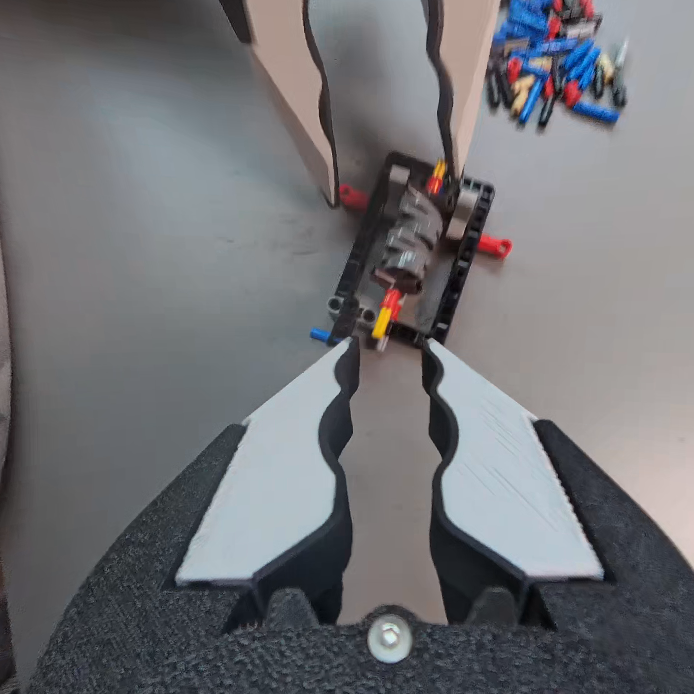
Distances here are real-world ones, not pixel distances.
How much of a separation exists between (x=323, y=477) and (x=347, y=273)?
12.7 cm

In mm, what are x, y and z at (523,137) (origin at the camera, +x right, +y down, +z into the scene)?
(95, -108, 211)

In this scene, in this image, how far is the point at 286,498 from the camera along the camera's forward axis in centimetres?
7.5

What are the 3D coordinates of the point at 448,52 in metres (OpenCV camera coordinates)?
(0.039, -0.105, 0.151)

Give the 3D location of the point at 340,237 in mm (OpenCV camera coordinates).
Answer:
(-1, -52, 206)

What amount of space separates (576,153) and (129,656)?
0.847 ft

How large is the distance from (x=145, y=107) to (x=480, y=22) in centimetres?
17.1

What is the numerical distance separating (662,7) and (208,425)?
1.099 feet

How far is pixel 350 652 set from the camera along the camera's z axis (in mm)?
47

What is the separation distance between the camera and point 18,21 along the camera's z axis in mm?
248

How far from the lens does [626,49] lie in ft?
0.70

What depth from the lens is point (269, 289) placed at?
202mm

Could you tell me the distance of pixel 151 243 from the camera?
0.698ft

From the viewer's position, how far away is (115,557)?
0.07 meters

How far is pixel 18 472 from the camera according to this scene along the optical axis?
0.19 metres

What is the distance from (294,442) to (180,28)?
0.25m

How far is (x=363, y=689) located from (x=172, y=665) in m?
0.02

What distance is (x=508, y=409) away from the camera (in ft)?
0.31
